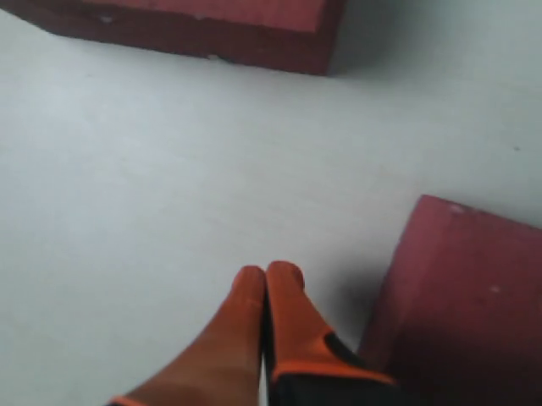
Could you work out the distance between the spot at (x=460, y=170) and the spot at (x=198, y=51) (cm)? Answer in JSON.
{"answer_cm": 10.3}
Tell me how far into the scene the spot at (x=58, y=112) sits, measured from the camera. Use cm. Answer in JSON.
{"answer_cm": 18.0}
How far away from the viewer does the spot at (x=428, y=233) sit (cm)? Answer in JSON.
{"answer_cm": 11.6}
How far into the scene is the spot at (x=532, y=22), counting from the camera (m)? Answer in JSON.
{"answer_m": 0.143}
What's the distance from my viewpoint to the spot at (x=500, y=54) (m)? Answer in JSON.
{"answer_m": 0.145}
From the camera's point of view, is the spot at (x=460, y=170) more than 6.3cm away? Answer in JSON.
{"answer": true}
